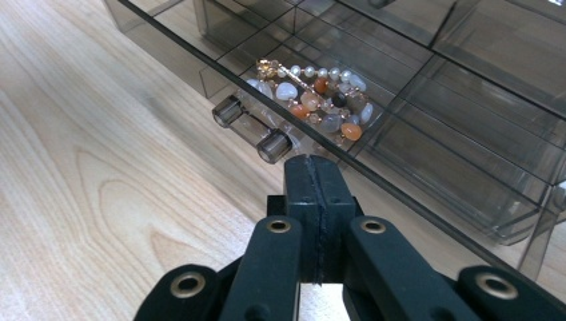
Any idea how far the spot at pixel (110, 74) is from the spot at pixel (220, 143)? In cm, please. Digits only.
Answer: 9.8
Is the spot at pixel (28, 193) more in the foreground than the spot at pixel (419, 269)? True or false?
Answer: false
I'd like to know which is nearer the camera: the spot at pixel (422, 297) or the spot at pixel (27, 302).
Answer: spot at pixel (422, 297)
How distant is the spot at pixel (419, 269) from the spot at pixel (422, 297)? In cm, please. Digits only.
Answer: 0.7
